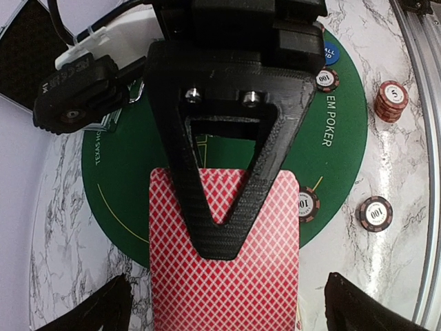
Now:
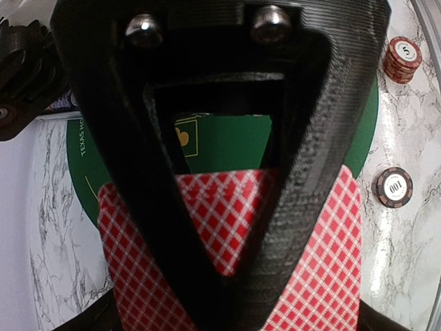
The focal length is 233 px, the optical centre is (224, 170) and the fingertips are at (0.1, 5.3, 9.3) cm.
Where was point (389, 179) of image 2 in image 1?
[371, 206]
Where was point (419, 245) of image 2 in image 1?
[397, 266]
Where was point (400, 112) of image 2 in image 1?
[385, 147]
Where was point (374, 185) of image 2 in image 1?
[357, 211]
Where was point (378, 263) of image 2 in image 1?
[358, 280]
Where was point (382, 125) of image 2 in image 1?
[368, 159]
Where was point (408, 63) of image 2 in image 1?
[395, 105]
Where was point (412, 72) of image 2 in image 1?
[399, 113]
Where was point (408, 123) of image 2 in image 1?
[393, 157]
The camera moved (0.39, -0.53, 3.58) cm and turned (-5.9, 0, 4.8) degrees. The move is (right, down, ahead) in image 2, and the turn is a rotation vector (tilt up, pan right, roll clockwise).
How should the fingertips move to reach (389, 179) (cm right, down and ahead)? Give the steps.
In image 1: (371, 206)
Lens distortion: too large to triangulate
Depth: about 18.6 cm
Right of the camera: about 15.9 cm
Down from the camera: about 0.9 cm
From the fingertips = (right, down, depth) - fingertips = (15.9, 0.9, 18.6) - (0.1, 5.3, 9.3) = (15.8, -4.4, 9.3) cm
Between the fingers? no
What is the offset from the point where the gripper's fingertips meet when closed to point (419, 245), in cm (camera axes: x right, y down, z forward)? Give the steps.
In image 1: (397, 266)
Lens distortion: too large to triangulate
Depth: about 17.4 cm
Right of the camera: about 20.2 cm
Down from the camera: about 7.8 cm
From the fingertips = (right, down, depth) - fingertips = (20.2, 7.8, 17.4) - (0.1, 5.3, 9.3) = (20.1, 2.5, 8.1) cm
Between the fingers? no
